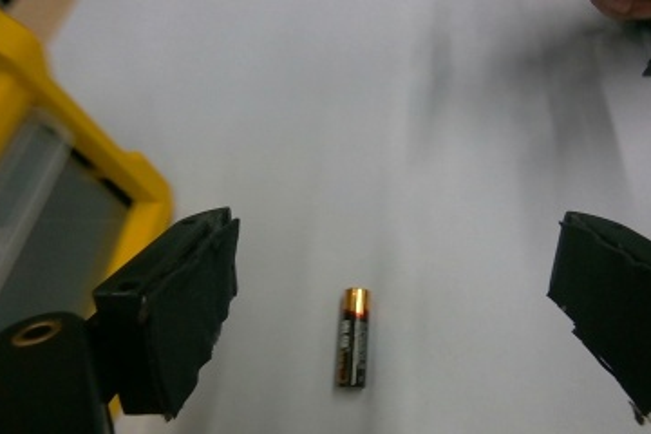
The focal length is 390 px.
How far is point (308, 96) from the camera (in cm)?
28.9
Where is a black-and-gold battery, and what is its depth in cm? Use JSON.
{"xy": [357, 302], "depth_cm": 20.8}
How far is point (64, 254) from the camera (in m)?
0.18
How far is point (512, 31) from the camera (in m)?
0.31
